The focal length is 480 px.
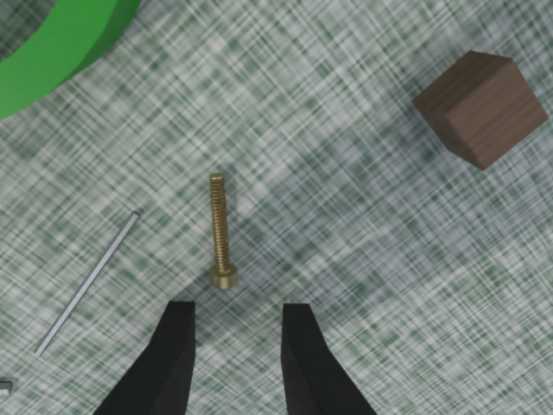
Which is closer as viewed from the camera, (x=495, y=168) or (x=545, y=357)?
(x=495, y=168)

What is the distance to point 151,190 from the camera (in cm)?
15.0

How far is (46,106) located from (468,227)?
144 millimetres

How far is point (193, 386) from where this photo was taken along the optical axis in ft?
0.60

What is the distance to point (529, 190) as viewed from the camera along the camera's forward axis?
173 mm

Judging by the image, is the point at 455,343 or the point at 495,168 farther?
the point at 455,343

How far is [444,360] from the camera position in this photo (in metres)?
0.20

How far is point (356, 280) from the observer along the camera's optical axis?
176 mm

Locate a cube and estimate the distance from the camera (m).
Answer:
[480, 108], 0.133 m

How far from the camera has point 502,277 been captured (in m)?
0.19

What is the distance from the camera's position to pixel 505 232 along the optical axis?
0.18 metres

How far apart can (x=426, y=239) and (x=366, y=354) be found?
52mm

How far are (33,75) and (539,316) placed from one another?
0.646 ft

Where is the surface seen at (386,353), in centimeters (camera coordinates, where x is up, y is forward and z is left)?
(-5.7, 19.2, -4.3)

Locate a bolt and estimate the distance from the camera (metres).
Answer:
(223, 266), 0.157 metres

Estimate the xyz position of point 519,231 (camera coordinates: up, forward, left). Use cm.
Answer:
(-0.8, 17.9, -8.7)

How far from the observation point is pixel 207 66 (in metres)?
0.14
